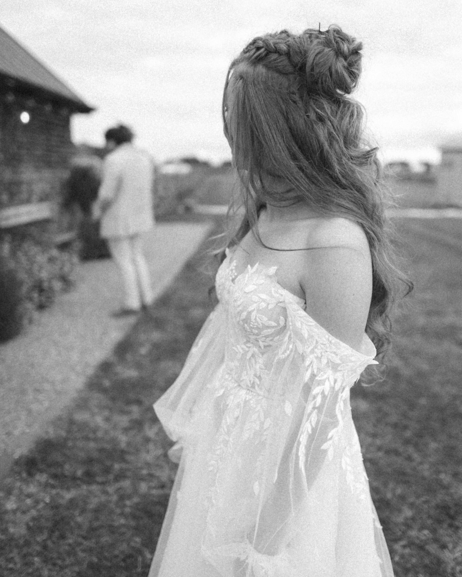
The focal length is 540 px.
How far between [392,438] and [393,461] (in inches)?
10.9

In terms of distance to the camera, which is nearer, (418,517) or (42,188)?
(418,517)

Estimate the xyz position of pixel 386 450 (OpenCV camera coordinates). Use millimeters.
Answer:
(954, 997, 3299)

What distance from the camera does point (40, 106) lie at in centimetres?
754

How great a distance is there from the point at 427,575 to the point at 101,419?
6.98 ft

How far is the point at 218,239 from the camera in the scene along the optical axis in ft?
7.09

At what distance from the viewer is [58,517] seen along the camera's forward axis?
258cm

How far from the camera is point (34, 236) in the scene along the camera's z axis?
7027 millimetres

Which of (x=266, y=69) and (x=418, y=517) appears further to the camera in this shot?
(x=418, y=517)

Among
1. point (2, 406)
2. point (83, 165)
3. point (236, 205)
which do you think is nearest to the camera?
point (236, 205)

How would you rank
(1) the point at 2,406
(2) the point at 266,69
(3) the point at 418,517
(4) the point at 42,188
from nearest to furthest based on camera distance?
(2) the point at 266,69, (3) the point at 418,517, (1) the point at 2,406, (4) the point at 42,188

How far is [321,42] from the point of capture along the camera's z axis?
131 centimetres

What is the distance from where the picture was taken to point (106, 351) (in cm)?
484

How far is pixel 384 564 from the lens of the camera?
1.70m

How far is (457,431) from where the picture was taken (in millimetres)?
3533

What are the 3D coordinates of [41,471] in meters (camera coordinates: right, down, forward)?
(-1.03, 1.00, 2.93)

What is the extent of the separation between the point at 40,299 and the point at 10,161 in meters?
1.98

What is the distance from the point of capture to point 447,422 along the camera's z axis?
363cm

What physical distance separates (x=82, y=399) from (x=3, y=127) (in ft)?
13.6

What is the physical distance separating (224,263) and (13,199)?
5856 mm

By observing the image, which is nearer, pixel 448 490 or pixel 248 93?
pixel 248 93

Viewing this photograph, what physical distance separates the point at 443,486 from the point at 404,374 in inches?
63.2

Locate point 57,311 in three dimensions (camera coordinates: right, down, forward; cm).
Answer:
(-193, 25, 601)
